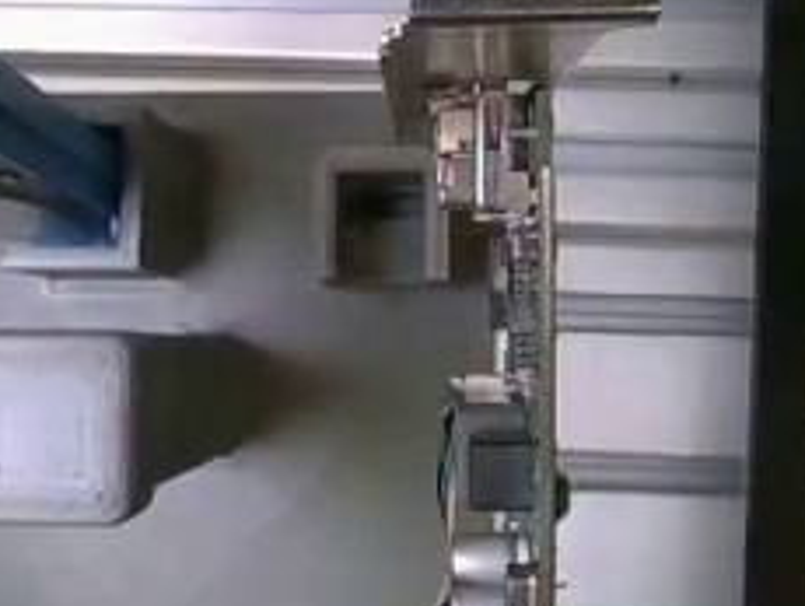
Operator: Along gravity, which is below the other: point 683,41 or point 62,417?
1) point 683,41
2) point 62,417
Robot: 1
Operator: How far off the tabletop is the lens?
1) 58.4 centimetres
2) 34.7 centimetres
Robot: 2
